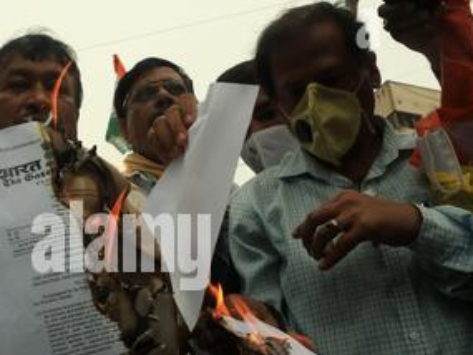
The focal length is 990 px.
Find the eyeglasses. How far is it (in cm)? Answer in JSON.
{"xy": [153, 92], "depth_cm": 171.3}
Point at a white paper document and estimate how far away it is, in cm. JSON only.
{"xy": [17, 299], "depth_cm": 96.6}
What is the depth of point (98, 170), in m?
1.045
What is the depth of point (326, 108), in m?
1.207
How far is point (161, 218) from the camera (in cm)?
100.5
